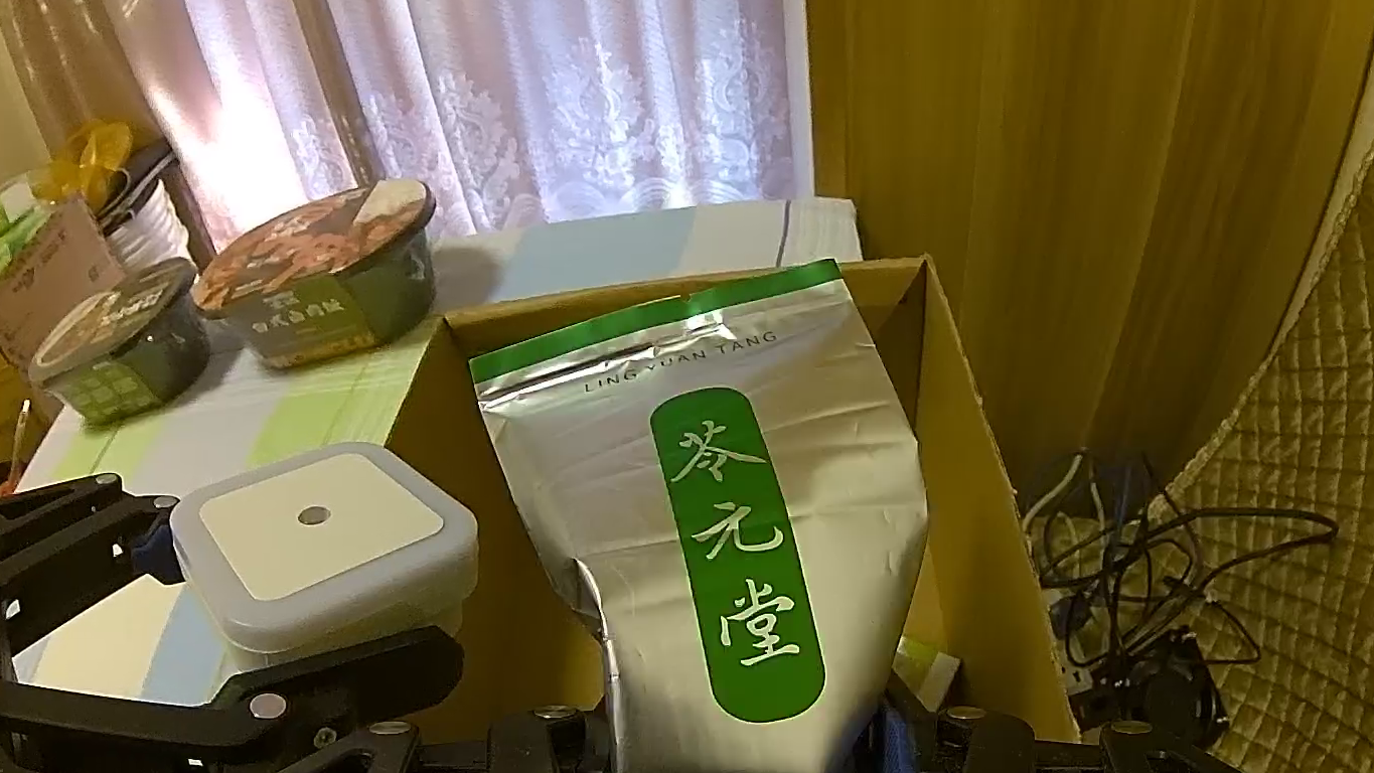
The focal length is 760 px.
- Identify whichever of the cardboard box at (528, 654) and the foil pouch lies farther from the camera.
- the cardboard box
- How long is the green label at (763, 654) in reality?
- 55 millimetres
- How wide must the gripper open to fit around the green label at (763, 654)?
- 16 millimetres
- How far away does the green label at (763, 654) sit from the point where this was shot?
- 109 millimetres
